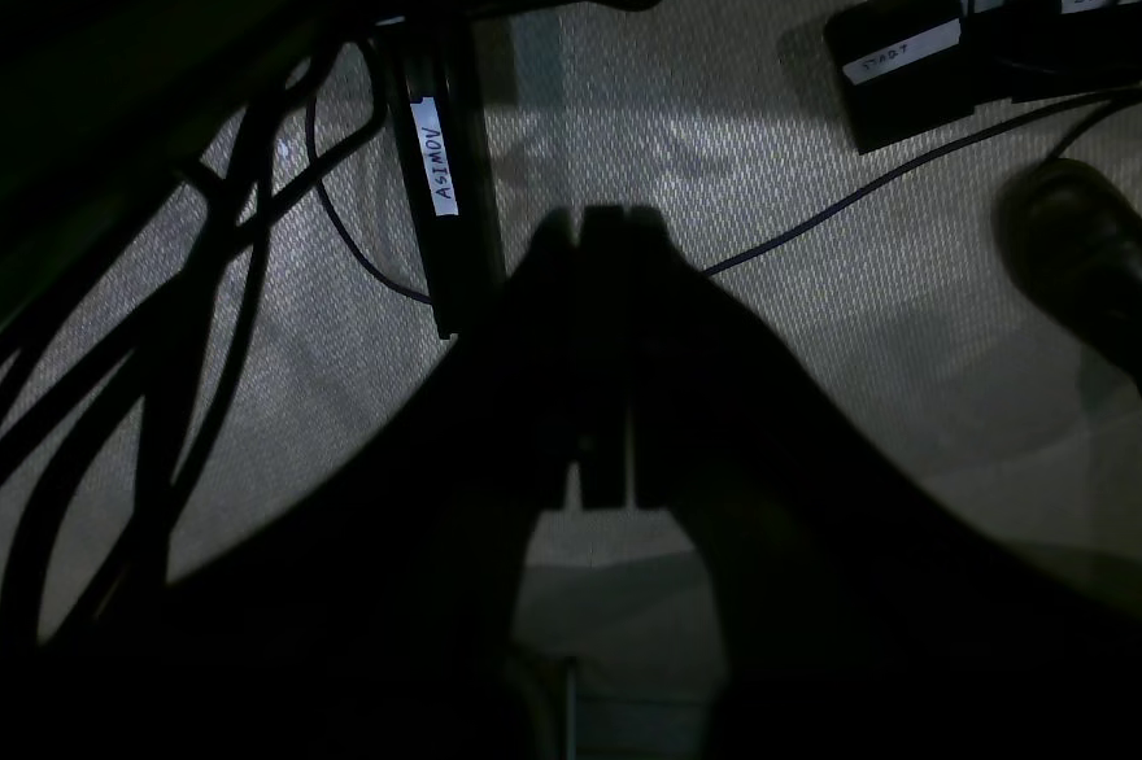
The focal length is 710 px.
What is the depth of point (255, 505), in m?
0.804
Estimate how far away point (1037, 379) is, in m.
0.709
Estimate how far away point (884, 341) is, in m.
0.678
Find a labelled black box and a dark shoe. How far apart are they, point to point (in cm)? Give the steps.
Labelled black box: pixel (439, 178), depth ≈ 55.2 cm
Dark shoe: pixel (1088, 240), depth ≈ 58.5 cm
Offset in the image plane ≈ 52.6 cm
Depth offset = 58.5 − 55.2 = 3.3 cm
Total distance = √(offset in the image plane² + depth offset²) = √(52.6² + 3.3²) = 52.7 cm
